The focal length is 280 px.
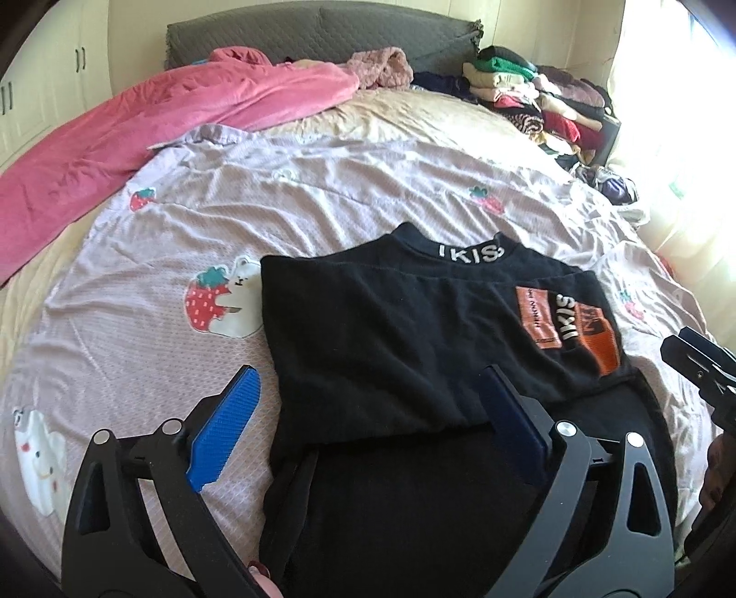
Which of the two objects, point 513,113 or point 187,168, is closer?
point 187,168

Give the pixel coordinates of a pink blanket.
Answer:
[138, 134]

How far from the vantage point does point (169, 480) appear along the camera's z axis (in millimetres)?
45

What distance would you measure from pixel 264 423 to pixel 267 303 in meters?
0.10

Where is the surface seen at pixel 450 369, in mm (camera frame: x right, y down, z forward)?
(59, 54, 193)

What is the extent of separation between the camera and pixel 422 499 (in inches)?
5.57

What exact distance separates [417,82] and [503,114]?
552 mm

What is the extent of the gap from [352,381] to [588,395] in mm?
227

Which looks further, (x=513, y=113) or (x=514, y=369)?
(x=513, y=113)

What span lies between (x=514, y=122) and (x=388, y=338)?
1.62 meters

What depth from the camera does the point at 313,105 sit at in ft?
2.33

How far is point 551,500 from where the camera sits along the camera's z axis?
0.04 metres

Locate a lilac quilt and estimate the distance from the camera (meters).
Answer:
[322,193], 0.344 meters

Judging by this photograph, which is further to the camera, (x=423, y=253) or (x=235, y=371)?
(x=423, y=253)

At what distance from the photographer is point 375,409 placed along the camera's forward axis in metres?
0.16

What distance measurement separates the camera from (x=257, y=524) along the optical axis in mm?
121

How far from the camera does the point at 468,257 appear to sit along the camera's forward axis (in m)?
0.29

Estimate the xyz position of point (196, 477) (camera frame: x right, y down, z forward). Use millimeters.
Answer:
(-47, 51, 55)

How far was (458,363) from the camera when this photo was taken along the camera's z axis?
198 mm
